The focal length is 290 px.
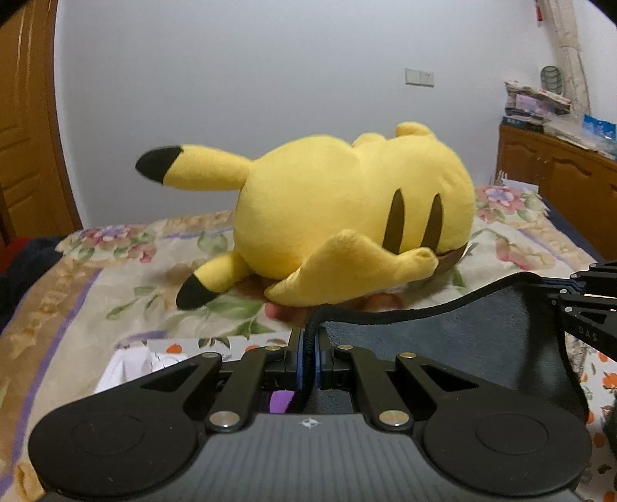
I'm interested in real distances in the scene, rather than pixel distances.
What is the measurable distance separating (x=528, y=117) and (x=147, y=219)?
2182 mm

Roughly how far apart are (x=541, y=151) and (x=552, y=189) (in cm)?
20.9

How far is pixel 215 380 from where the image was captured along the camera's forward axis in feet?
0.278

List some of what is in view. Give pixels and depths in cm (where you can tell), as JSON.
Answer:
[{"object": "floral bedspread", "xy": [115, 277], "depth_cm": 45.3}, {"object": "dark grey towel", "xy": [463, 340], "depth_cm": 19.3}, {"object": "wooden cabinet", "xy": [559, 181]}, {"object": "large yellow Pikachu plush", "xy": [347, 223]}]

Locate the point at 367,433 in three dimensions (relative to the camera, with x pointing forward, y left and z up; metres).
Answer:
(0.055, -0.012, -0.037)

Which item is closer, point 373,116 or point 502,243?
point 502,243

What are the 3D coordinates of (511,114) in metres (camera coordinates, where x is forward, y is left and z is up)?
(1.211, -1.191, 0.911)

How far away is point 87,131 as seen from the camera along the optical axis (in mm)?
1036

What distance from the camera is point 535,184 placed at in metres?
1.152

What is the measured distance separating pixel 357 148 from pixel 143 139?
125.3 cm

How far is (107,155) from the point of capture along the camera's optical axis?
1135 millimetres

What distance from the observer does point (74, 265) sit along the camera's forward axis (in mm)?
449

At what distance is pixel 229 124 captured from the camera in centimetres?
119.7

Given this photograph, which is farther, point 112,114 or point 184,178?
point 112,114

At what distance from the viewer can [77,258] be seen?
0.475 metres

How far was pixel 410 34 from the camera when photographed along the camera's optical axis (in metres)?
1.033

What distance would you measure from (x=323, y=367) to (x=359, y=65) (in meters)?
1.448
